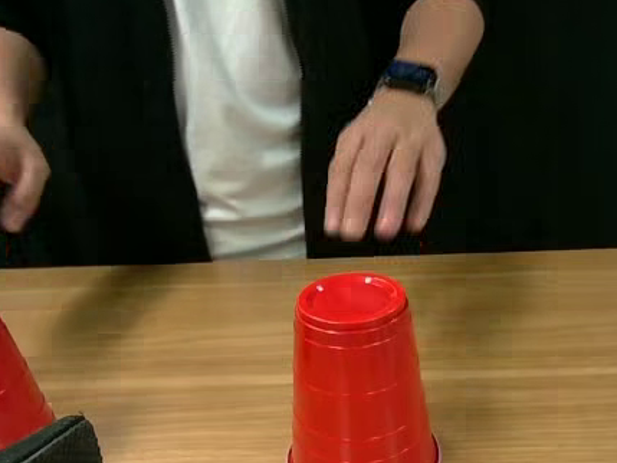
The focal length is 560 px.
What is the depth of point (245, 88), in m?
0.617
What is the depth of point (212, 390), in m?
0.432
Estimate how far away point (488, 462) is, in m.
0.345
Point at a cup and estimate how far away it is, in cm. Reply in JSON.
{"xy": [366, 456], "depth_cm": 29.8}
